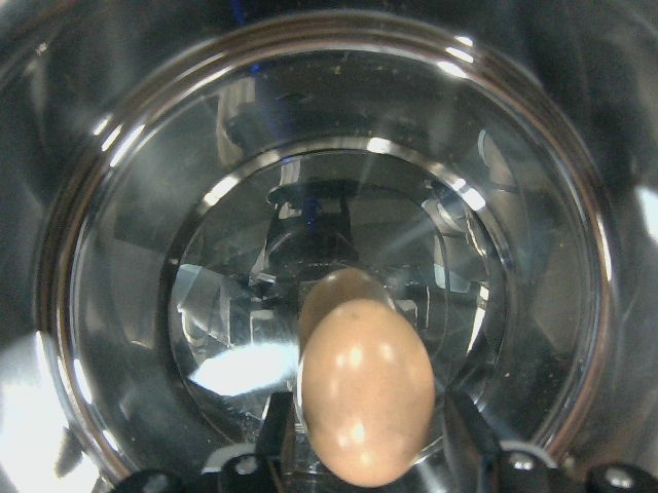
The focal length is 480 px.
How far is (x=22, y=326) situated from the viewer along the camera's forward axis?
159 mm

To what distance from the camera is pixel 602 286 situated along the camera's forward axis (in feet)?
0.635

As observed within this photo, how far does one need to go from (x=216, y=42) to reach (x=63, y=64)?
0.182 feet

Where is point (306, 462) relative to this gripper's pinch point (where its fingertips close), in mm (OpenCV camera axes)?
(-22, 24, 20)

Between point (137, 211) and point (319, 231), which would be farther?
point (319, 231)

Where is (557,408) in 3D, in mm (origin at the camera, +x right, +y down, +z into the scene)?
(97, 70, 205)

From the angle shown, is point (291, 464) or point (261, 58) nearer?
point (291, 464)

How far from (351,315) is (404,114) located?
106mm

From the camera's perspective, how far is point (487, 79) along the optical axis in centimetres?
18.5

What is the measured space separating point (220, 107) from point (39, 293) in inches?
3.86

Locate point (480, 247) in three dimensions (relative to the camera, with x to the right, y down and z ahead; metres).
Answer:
(0.070, 0.001, 0.226)

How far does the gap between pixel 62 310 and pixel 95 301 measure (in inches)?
0.62

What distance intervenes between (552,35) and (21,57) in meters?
0.156

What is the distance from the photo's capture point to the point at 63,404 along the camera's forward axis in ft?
0.578

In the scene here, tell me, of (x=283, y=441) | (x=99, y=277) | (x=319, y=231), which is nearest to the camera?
(x=283, y=441)

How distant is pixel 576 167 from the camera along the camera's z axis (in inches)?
7.40

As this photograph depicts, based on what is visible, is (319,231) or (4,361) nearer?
(4,361)

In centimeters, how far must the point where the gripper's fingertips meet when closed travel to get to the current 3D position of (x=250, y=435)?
8.9

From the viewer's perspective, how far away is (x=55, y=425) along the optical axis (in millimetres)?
169

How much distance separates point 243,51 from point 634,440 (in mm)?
212

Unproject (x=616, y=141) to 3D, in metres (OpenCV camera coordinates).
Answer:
(0.102, -0.038, 0.170)

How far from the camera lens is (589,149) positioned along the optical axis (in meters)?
0.181

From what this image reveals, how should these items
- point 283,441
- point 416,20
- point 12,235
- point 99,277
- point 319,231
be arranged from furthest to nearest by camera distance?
point 319,231 → point 99,277 → point 416,20 → point 12,235 → point 283,441

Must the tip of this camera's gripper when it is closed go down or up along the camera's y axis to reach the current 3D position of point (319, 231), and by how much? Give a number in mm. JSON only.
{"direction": "up", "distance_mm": 65}

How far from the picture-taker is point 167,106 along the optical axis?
0.185m

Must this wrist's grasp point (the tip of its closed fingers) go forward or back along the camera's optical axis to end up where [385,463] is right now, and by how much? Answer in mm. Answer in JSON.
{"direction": "back", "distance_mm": 30}

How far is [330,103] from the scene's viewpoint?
208 mm
